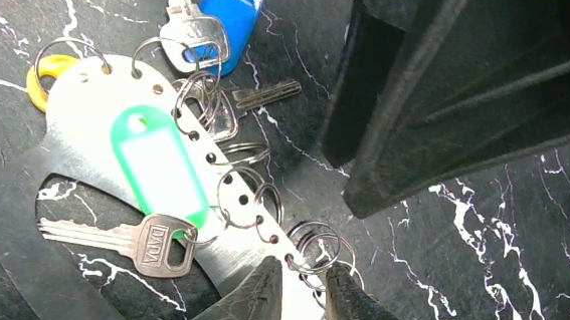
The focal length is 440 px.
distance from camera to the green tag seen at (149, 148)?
about 14.9 cm

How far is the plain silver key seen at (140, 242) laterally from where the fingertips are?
left: 5.8 cm

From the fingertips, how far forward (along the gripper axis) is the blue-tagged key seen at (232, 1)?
about 9.2 cm

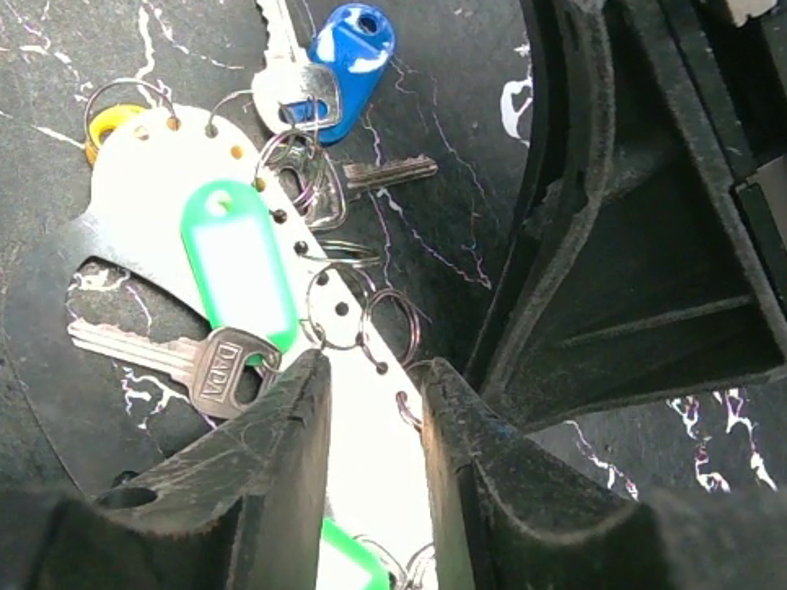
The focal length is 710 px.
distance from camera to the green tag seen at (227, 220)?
about 17.5 cm

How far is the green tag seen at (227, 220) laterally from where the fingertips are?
left: 3.7 cm

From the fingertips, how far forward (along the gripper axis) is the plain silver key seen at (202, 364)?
about 1.8 cm

